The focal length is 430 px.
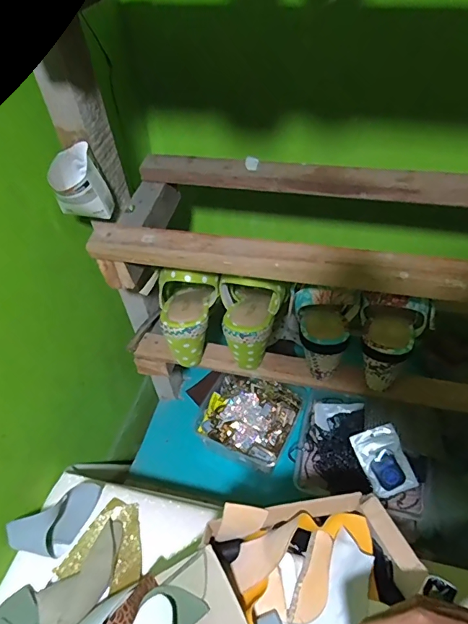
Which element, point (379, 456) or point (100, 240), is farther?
point (379, 456)

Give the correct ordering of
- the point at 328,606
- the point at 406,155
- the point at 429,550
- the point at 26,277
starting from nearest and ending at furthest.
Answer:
the point at 328,606
the point at 26,277
the point at 429,550
the point at 406,155

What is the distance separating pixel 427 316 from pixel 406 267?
96 millimetres

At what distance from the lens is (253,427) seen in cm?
73.3

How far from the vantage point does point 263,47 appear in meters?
0.60

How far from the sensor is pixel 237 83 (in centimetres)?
65.5

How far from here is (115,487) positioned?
598 millimetres

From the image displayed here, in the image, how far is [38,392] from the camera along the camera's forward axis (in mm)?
554

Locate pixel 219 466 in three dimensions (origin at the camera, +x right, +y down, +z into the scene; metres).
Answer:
(-0.025, 0.272, 0.758)

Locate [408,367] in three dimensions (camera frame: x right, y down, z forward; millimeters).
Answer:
(348, 110, 861)

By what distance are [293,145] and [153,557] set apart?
2.084ft

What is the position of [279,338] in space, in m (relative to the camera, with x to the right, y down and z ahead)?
(0.099, 0.058, 0.946)

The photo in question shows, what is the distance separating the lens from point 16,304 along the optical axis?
1.620 feet

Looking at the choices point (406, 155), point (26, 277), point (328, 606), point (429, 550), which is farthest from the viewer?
point (406, 155)

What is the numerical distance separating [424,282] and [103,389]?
544mm

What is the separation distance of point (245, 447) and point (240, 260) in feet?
1.29

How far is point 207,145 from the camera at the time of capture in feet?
2.44

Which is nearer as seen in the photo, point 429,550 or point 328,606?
point 328,606

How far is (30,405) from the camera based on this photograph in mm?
544

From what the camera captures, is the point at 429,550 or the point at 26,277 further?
the point at 429,550

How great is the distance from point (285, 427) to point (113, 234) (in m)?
0.44

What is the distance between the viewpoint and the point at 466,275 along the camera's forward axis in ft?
1.36

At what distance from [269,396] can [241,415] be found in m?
0.06
